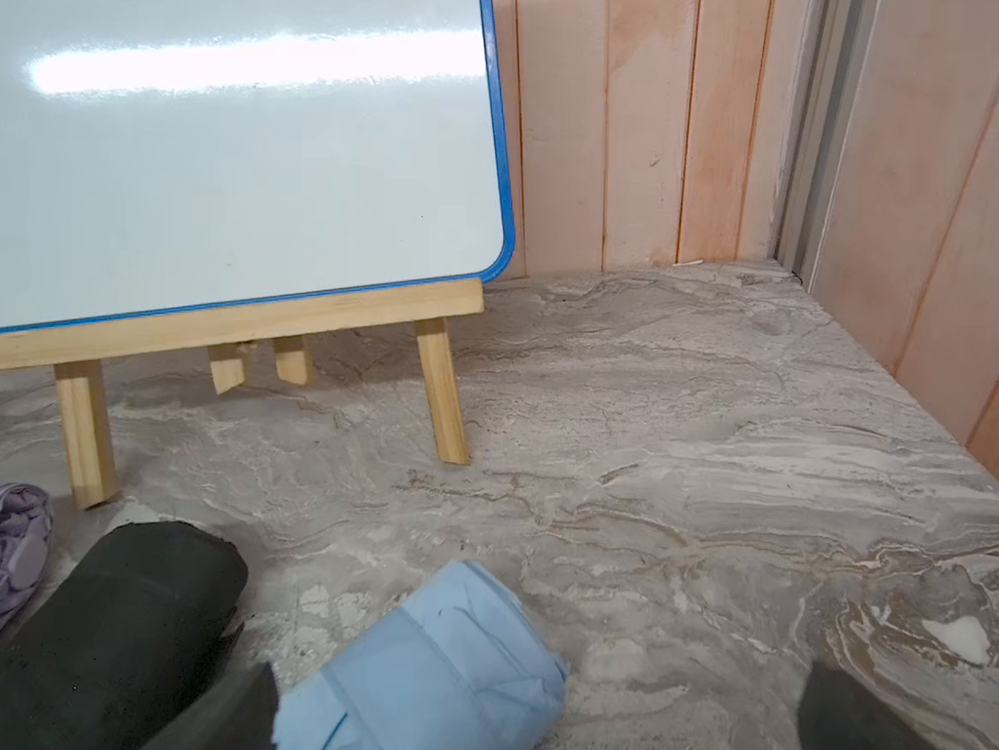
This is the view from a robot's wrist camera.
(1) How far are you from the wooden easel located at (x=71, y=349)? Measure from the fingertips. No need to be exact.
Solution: approx. 26 centimeters
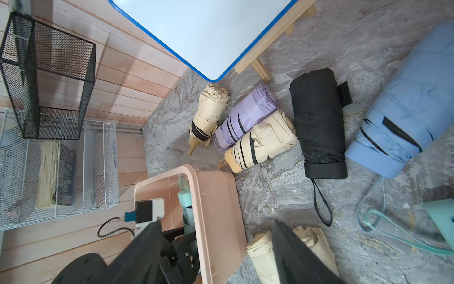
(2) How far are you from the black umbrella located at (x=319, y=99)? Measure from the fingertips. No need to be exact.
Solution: approx. 23 centimeters
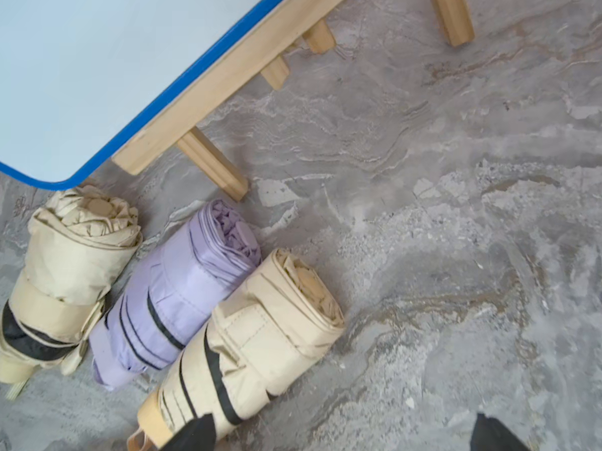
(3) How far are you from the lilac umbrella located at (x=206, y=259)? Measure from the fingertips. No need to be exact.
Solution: approx. 16 centimeters
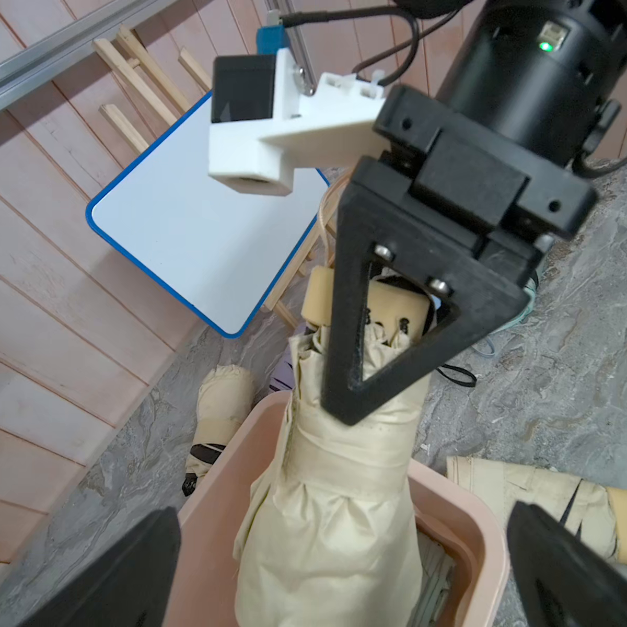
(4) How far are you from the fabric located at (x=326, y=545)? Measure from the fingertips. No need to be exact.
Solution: approx. 4 centimeters
